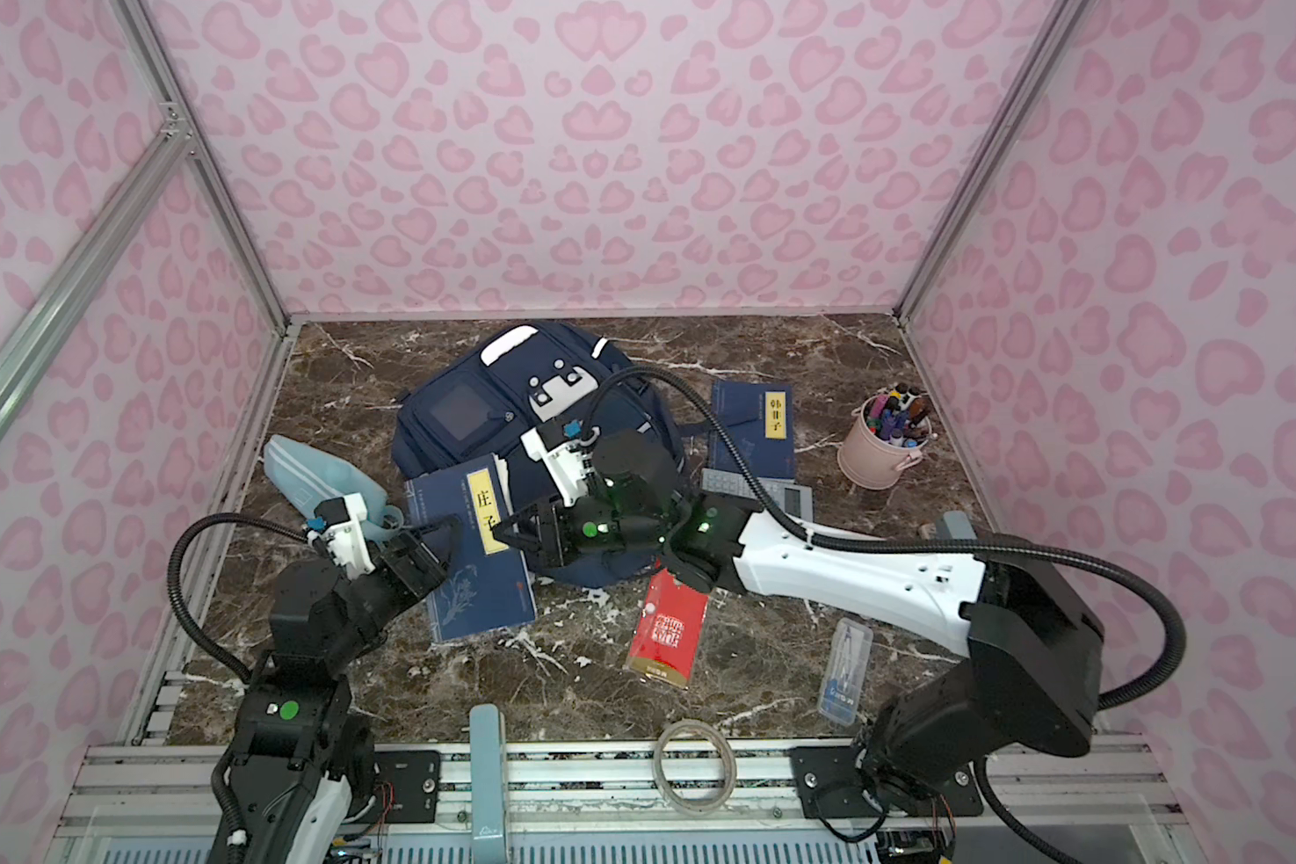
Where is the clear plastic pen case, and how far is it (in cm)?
(843, 681), 80.7 cm
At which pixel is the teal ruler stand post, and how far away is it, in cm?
(488, 725), 74.0 cm
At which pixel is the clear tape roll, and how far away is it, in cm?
(732, 766), 74.2 cm
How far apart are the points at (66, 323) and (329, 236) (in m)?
0.485
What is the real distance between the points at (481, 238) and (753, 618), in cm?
73.3
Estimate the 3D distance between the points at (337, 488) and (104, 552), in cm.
28.4
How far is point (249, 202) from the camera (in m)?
1.075
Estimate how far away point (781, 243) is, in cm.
115.2
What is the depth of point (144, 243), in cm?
89.7
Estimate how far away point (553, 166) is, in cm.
103.9
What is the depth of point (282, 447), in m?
0.982
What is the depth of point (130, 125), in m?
0.869
